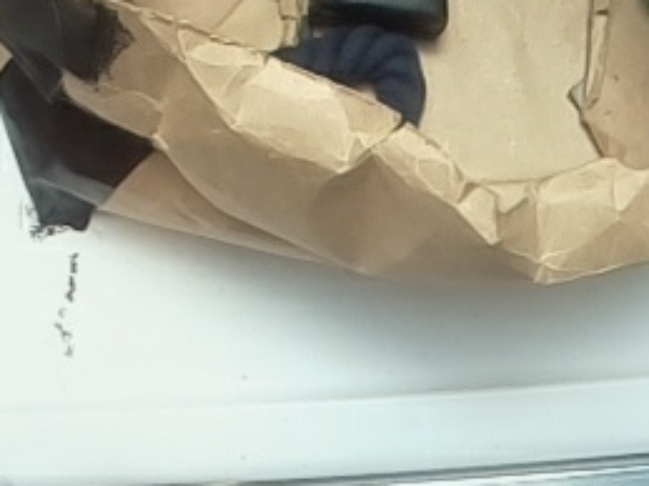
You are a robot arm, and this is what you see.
Distance (pixel (78, 289), pixel (28, 346)) (centimetres) ... 2.8
pixel (547, 316) depth (from camera) (centimetres) ... 29.1
range pixel (63, 437) to pixel (339, 189) (centimetres) ... 16.7
